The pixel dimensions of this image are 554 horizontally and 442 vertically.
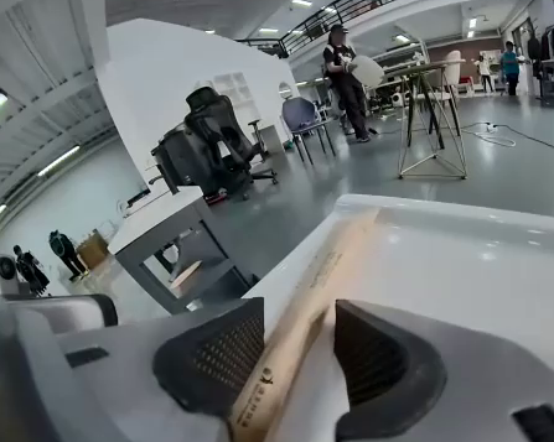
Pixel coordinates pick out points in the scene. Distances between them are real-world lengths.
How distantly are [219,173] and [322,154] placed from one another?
4.325 ft

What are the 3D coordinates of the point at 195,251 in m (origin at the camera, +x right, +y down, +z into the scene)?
(-0.470, 0.179, 1.053)

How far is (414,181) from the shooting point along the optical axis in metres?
0.961

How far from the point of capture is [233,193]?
2311 mm

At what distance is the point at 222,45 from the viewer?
294.0 centimetres

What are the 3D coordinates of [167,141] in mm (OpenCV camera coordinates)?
(-1357, -942, 2061)

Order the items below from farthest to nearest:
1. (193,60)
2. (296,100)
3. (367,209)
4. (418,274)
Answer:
(193,60), (296,100), (367,209), (418,274)

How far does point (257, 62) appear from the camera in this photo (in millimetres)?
3487

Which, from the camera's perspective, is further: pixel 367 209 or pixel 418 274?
pixel 367 209

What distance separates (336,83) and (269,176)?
4.662 feet

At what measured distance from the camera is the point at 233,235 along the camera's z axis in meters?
1.387

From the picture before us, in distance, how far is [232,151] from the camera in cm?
169.9

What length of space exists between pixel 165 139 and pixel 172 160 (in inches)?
11.70

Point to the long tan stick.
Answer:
[327, 255]

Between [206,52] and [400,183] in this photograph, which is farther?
[206,52]

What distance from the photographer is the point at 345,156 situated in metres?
1.863

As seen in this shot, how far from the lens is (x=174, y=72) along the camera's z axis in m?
2.456

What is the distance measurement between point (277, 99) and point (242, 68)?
3.415ft
